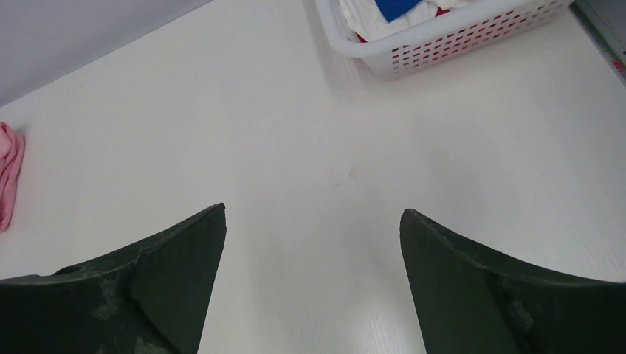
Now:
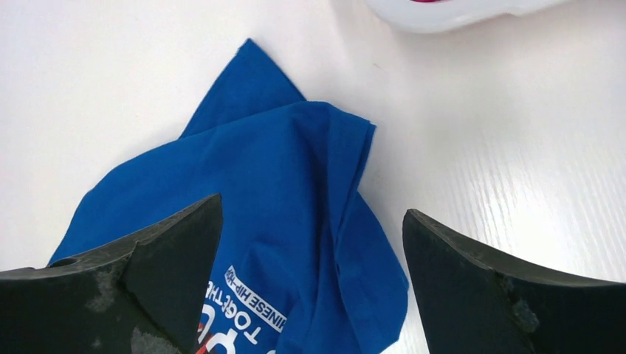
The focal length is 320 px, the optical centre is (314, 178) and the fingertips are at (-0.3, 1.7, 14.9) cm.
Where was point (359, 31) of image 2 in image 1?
[342, 81]
